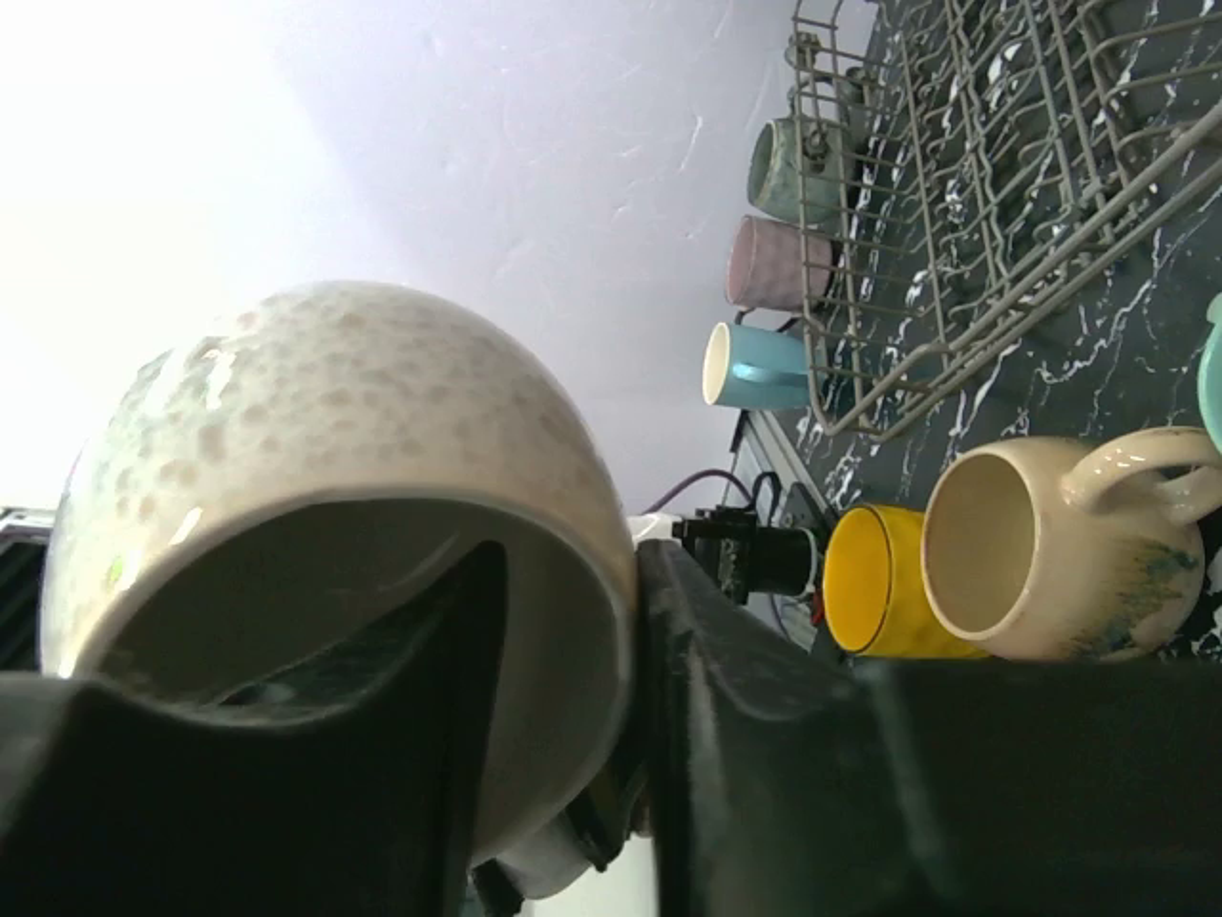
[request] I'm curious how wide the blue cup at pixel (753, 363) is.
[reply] 7.4 centimeters
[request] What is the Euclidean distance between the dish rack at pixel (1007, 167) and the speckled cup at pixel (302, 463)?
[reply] 51.7 centimeters
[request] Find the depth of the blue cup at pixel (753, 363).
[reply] 69.2 centimeters
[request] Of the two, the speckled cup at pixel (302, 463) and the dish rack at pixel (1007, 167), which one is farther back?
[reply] the dish rack
